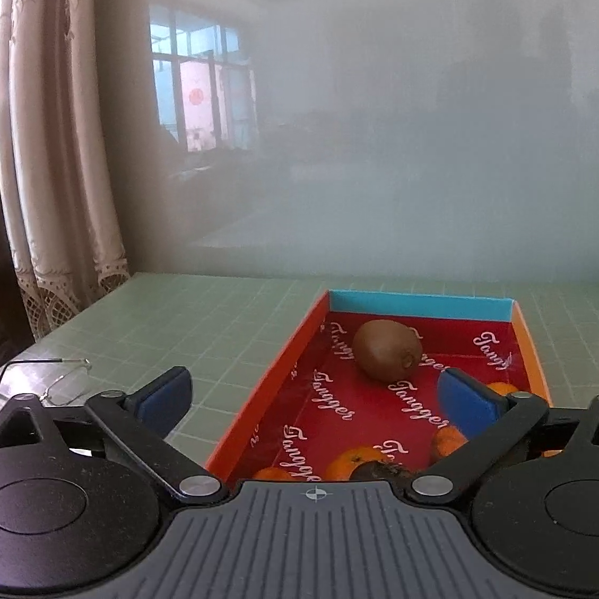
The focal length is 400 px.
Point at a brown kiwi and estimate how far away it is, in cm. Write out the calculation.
Pixel: (387, 350)
Edges: (353, 339), (419, 364)
Size in the image = √((419 − 353)² + (364 − 339)²) = 71 px
Physical size ≈ 5.6 cm
Depth = focal length × physical size / size in the image = 400 × 5.6 / 71 = 31.5 cm
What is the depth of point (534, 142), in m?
0.409
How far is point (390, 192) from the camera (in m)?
0.487
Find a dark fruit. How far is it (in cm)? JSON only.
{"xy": [378, 470], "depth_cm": 15.8}
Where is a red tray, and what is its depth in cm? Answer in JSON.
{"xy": [286, 376], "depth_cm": 25.8}
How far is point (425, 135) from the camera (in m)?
0.449
